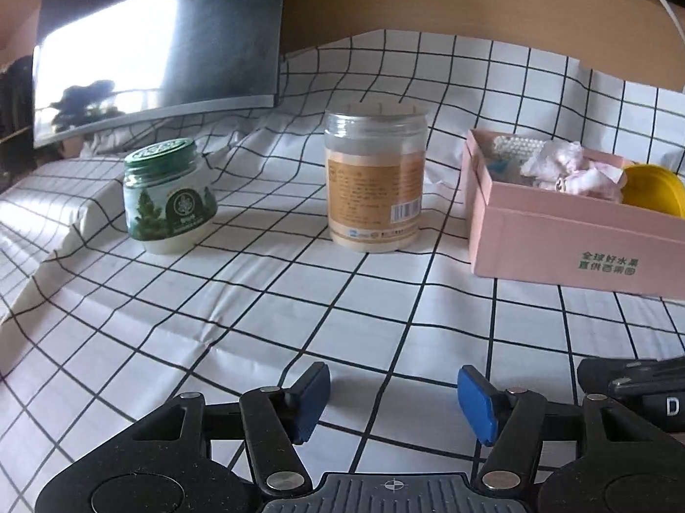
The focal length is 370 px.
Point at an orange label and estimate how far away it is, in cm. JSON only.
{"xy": [376, 184], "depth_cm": 23.2}
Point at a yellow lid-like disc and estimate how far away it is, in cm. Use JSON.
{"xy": [656, 197], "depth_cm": 23.5}
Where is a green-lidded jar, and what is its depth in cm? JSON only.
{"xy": [167, 197], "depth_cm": 22.8}
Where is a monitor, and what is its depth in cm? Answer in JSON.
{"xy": [157, 47], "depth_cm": 33.7}
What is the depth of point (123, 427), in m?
0.126
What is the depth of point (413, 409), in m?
0.152
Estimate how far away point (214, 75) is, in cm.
34.2
